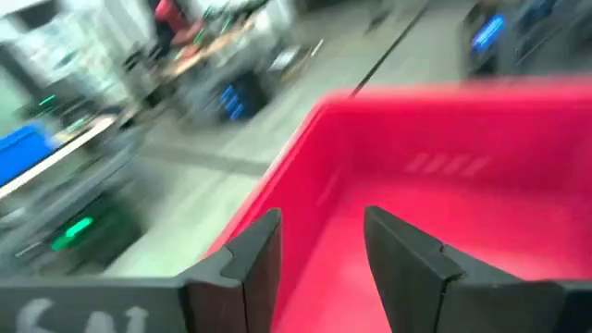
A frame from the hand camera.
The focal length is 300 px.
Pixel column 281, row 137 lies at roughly 286.5 centimeters from the camera.
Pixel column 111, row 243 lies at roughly 230.7 centimeters from the camera.
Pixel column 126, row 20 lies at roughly 363.9 centimeters from the camera.
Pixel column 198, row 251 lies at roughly 208.1 centimeters from the camera.
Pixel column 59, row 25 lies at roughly 331.8 centimeters from the camera.
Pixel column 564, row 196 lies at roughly 47.1 centimeters from the camera.
